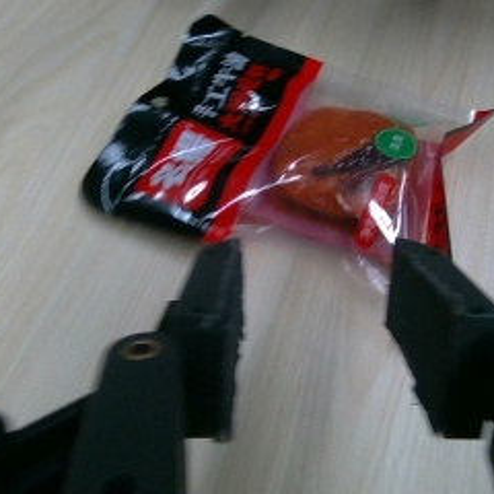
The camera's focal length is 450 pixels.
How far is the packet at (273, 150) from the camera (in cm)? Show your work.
True size ≈ 14.1 cm
Endpoints: (132, 106), (445, 204)
Apparent size = √((445 - 132)² + (204 - 106)²) = 328 px
Depth = focal length × true size / apparent size = 450 × 14.1 / 328 = 19.3 cm
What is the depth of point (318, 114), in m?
0.192
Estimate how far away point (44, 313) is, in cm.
16.1
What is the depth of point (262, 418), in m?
0.149
